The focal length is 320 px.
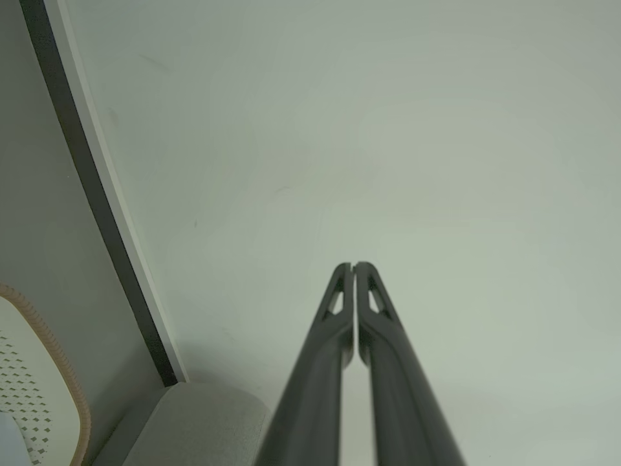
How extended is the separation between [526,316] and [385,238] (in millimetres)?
385

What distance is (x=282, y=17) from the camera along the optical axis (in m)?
0.49

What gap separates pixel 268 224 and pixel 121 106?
12.62 inches

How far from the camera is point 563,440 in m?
0.82

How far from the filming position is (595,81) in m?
0.45

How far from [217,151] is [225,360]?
0.54 meters

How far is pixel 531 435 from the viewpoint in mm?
833

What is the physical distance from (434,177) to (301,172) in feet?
0.79

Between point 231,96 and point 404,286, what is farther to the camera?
point 404,286

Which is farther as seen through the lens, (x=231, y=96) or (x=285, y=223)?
(x=285, y=223)

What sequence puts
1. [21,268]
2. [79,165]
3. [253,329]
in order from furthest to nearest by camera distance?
[253,329]
[79,165]
[21,268]

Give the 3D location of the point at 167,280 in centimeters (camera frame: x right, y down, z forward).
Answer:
(-31.9, 10.8, 74.1)

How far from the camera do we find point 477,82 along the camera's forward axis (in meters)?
0.48

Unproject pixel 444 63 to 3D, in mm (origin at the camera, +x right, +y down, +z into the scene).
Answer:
(208, -266, 478)

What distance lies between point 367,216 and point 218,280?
1.184ft

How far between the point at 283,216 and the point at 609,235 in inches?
25.44

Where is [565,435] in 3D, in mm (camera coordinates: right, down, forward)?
(758, 607, 811)

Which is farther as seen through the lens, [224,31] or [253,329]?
[253,329]

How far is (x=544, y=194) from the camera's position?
0.54 metres

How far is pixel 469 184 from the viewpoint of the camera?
0.55 meters

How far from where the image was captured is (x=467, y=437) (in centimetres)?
86.3

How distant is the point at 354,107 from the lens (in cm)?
52.5

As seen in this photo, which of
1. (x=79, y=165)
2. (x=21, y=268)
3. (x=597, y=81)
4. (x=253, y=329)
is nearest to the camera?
(x=597, y=81)
